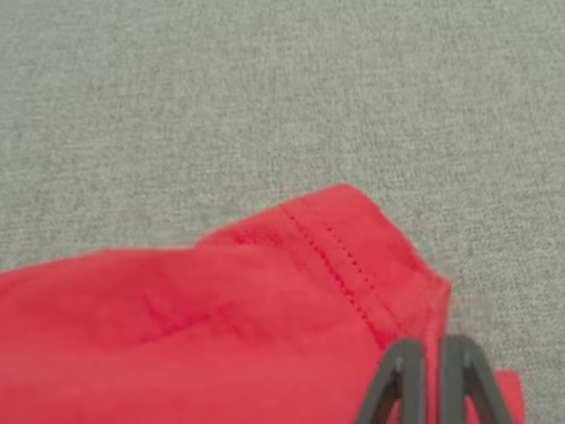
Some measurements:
1. the point at column 122, row 351 or the point at column 128, row 88 nearer to camera
(A) the point at column 128, row 88
(B) the point at column 122, row 351
(B) the point at column 122, row 351
2. the point at column 64, row 18 or the point at column 418, row 191 nearer to camera
(A) the point at column 64, row 18
(B) the point at column 418, row 191
(B) the point at column 418, row 191
3. the point at column 249, row 212 or the point at column 162, row 16 nearer to camera
(A) the point at column 162, row 16
(B) the point at column 249, row 212
(B) the point at column 249, row 212
4. From this vantage point, how far off is the point at column 158, row 62?
(A) 49.5cm
(B) 35.2cm
(C) 25.1cm
(D) 69.5cm
(C) 25.1cm
5. how far the point at column 158, row 62 from the point at column 64, row 18
(A) 5.6cm
(B) 2.8cm
(A) 5.6cm
